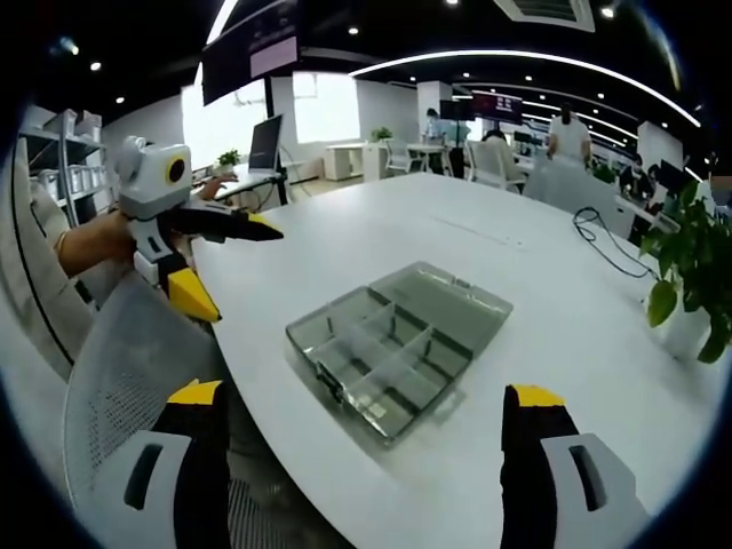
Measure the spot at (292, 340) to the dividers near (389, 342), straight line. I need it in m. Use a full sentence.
From the spot at (292, 340) to the dividers near (389, 342) it is 0.112 m.
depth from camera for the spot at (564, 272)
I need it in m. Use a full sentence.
The spot at (564, 272) is at a depth of 0.377 m.
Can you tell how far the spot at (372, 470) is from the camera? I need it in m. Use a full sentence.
The estimated depth of the spot at (372, 470) from the camera is 0.157 m.
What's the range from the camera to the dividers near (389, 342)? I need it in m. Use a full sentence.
The distance between the lens and the dividers near (389, 342) is 0.277 m.
